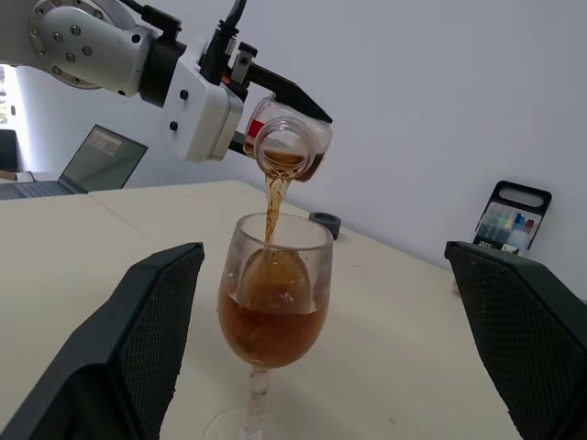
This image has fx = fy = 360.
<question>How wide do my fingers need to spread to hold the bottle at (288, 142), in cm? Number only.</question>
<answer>5.6</answer>
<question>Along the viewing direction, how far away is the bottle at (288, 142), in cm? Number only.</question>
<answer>23.0</answer>
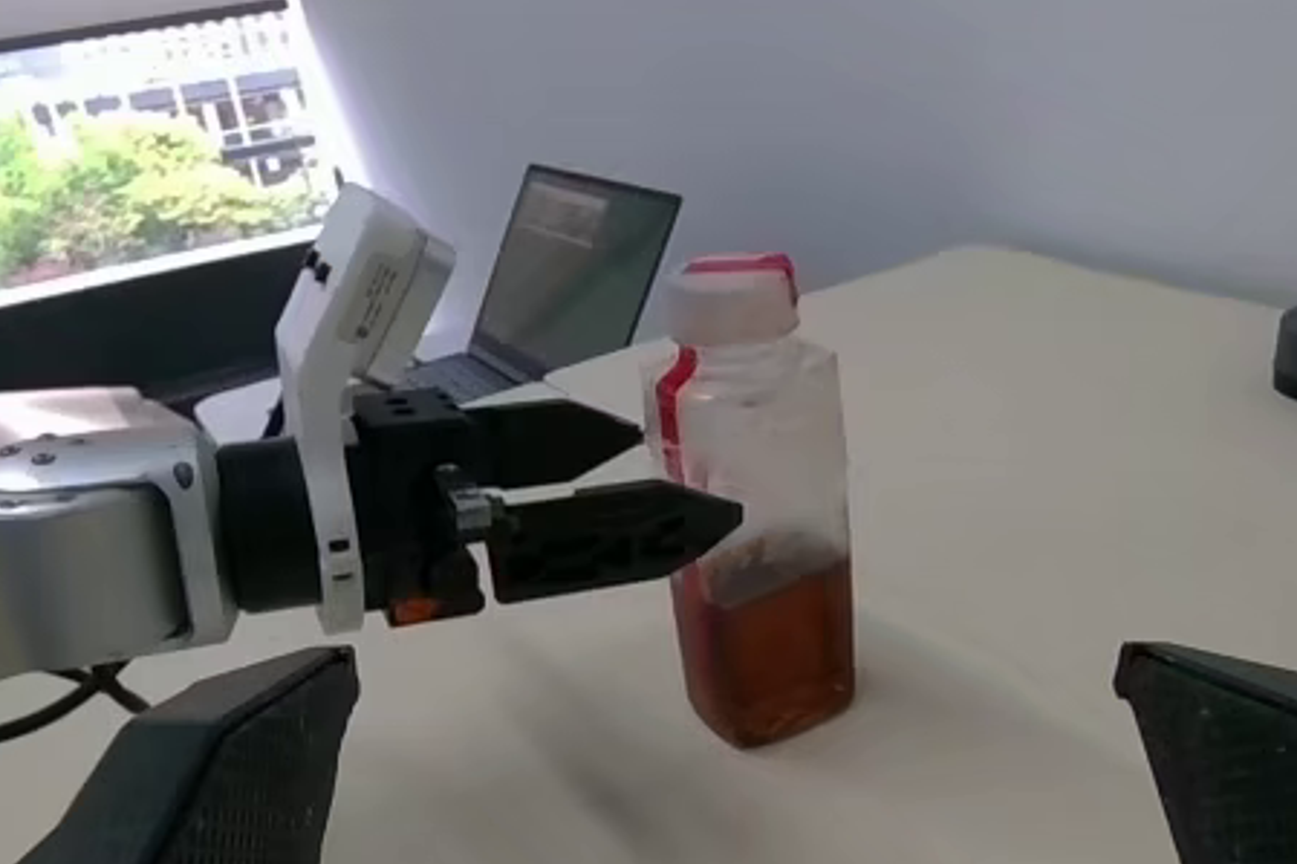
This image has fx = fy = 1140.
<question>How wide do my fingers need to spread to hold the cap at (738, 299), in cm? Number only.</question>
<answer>3.9</answer>
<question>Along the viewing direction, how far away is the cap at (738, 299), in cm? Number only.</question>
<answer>34.2</answer>
